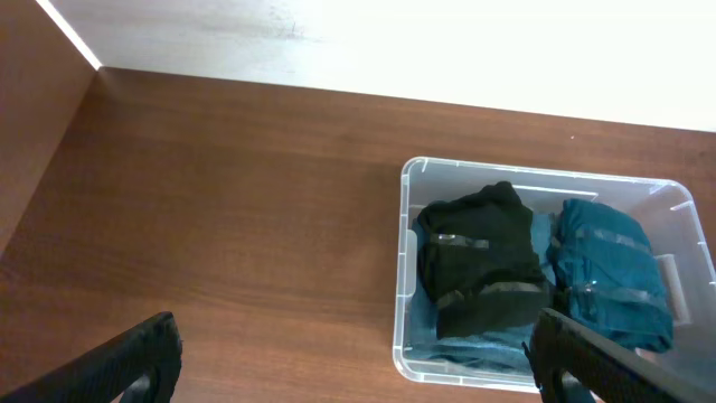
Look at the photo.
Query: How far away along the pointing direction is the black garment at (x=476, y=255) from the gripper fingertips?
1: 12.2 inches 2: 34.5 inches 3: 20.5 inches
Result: 1
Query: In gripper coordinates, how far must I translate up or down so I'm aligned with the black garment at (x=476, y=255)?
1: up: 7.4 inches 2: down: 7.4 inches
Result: 2
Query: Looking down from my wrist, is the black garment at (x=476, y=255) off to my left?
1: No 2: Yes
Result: 1
